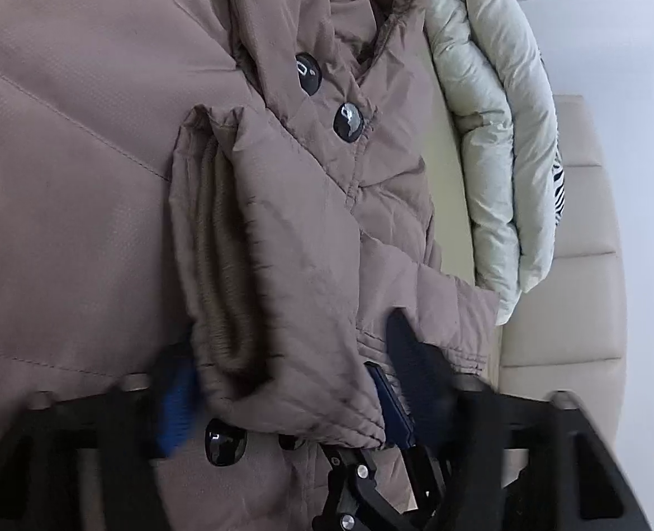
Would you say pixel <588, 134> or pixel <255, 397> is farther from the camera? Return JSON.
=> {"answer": "pixel <588, 134>"}
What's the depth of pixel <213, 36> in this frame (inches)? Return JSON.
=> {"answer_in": 4.0}
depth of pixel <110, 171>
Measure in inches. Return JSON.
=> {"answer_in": 3.1}
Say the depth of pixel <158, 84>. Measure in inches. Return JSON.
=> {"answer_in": 3.5}
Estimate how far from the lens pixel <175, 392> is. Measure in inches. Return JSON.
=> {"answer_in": 3.0}
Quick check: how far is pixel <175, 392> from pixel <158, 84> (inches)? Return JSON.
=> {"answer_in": 3.6}
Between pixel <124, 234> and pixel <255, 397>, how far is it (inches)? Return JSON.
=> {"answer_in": 2.2}
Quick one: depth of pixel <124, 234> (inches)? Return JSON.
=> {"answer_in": 3.3}
